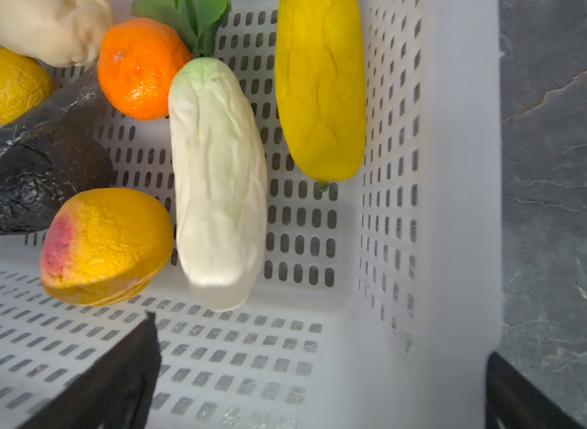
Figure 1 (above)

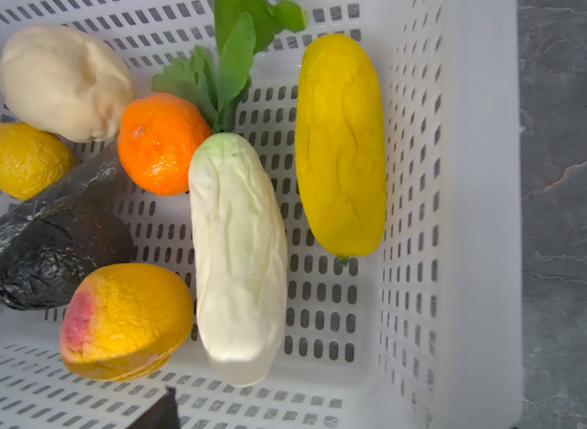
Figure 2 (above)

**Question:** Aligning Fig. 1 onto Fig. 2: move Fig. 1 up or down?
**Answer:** down

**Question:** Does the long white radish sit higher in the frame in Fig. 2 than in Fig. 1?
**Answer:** no

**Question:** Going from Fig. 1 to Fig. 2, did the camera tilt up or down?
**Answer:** up

